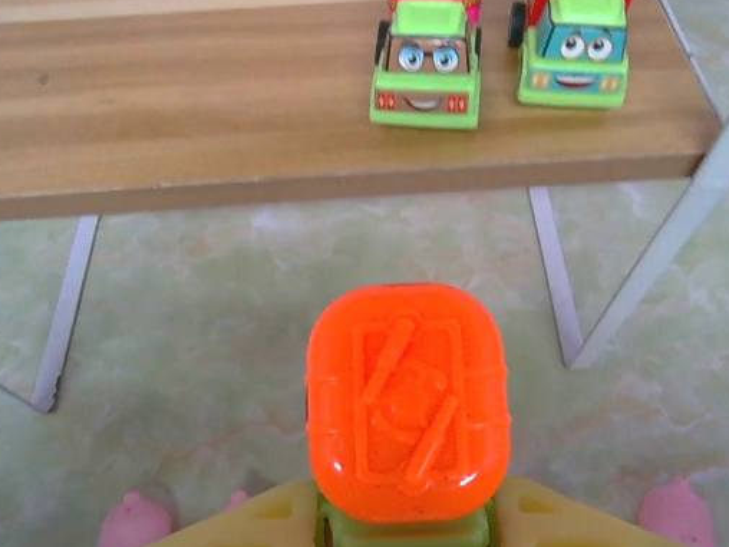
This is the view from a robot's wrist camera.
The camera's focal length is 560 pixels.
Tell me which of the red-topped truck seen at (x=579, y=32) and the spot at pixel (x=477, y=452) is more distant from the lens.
red-topped truck seen at (x=579, y=32)

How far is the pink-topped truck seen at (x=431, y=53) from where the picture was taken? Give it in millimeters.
145

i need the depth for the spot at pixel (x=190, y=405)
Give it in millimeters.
293

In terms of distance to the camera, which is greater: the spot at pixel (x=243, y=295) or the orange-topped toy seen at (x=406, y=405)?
spot at pixel (x=243, y=295)

